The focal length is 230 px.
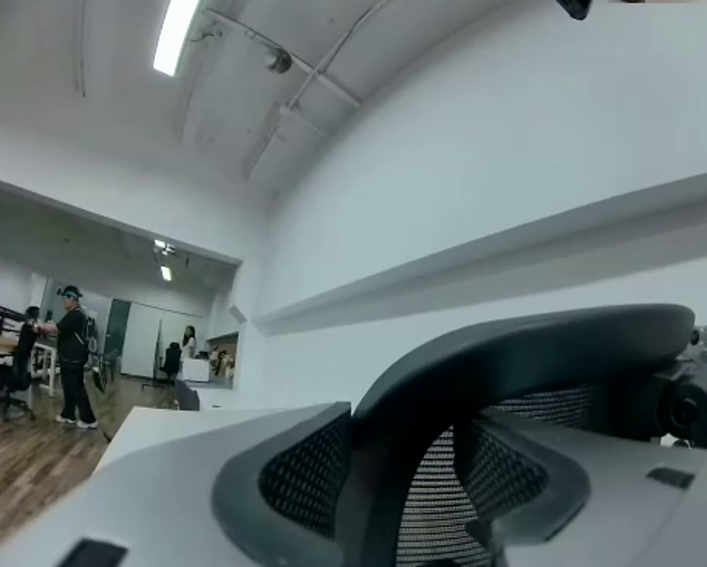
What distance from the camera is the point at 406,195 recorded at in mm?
936

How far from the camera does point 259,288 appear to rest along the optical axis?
231.9cm

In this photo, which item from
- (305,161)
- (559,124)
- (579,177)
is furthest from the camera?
(305,161)

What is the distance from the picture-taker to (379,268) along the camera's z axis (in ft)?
3.082

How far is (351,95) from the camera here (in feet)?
5.276

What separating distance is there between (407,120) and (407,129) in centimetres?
8.7

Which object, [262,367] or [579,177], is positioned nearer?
[579,177]

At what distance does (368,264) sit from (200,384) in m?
2.324

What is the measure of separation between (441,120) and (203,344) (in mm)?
6612

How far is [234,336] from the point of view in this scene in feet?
11.470

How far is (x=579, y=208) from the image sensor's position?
0.404 meters

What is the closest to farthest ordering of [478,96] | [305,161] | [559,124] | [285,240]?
[559,124]
[478,96]
[285,240]
[305,161]

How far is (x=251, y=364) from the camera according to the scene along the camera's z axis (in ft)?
7.304

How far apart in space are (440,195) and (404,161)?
350 millimetres

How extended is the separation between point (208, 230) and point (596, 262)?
9.778ft

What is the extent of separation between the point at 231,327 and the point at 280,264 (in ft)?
7.038

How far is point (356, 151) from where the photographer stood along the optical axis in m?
1.450

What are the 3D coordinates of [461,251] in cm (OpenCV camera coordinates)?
(35.0, -10.8, 70.6)

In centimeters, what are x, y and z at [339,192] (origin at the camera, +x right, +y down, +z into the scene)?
(-9.9, -57.3, 145.7)

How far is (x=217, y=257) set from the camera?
8.128 feet

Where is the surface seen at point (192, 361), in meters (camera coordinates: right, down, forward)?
(-1.837, 0.840, 2.394)

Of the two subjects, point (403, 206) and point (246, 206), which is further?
point (246, 206)
